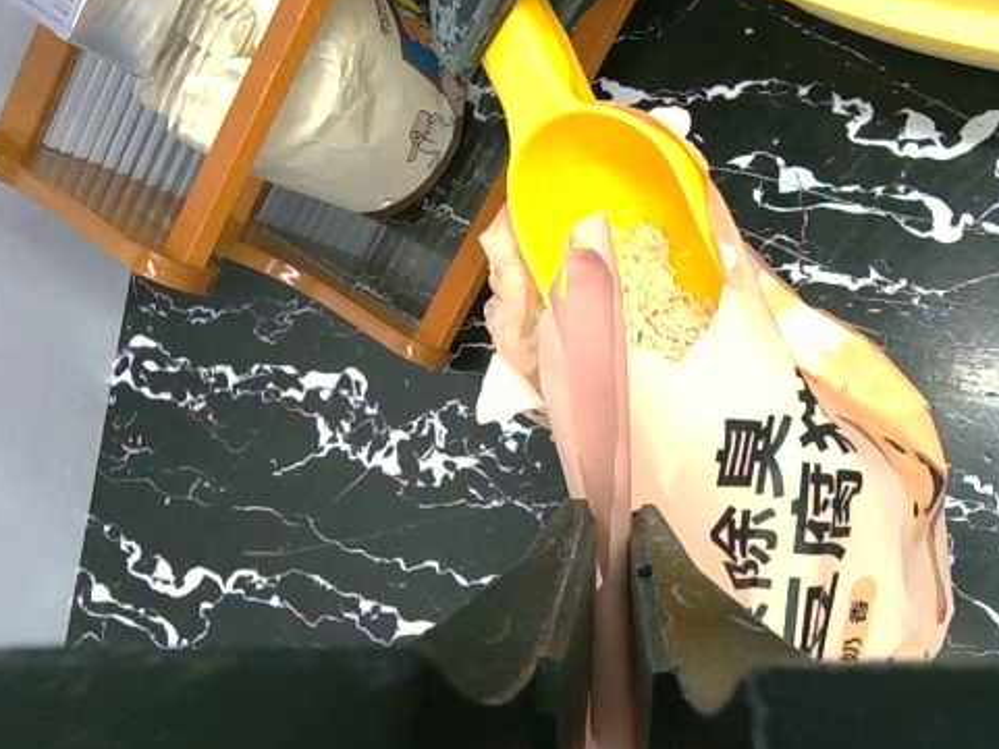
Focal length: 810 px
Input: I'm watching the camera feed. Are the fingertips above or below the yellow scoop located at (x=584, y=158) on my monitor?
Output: Below.
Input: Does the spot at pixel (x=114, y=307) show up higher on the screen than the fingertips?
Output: Yes.
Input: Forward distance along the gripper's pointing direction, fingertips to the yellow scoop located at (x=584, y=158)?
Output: 12.9 cm.
